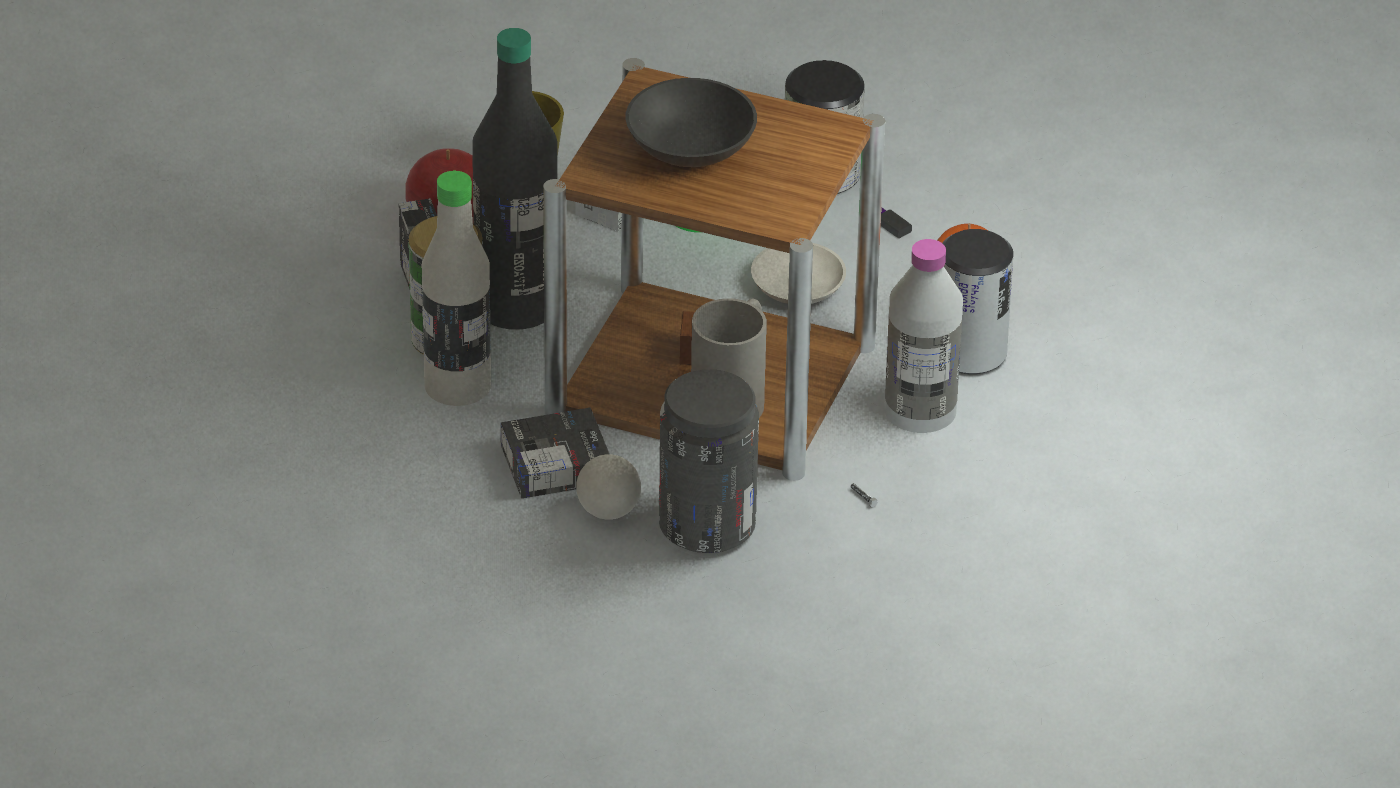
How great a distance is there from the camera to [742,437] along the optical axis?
4.670 m

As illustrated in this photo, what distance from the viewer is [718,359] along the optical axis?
4807mm

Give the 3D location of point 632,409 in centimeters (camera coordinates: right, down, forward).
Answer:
(-6.0, 1.4, 487.6)

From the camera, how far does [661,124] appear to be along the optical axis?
478.4 cm

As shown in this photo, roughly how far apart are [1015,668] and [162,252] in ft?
3.106

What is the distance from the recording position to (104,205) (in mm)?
5112

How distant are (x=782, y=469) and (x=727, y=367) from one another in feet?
0.343

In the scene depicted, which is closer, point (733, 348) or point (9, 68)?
point (733, 348)

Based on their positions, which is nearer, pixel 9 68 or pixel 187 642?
pixel 187 642

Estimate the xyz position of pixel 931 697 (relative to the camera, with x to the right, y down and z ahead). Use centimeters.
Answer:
(19.5, 25.6, 460.9)

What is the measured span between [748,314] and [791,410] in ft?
0.390

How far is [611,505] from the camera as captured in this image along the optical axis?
4.745 metres

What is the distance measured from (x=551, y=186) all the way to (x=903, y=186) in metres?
0.535

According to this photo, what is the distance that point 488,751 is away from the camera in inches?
179.16

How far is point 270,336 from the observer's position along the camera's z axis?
16.295 ft

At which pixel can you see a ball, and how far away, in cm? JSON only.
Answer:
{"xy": [608, 486], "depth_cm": 474.1}

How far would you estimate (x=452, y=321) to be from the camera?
4.833 m
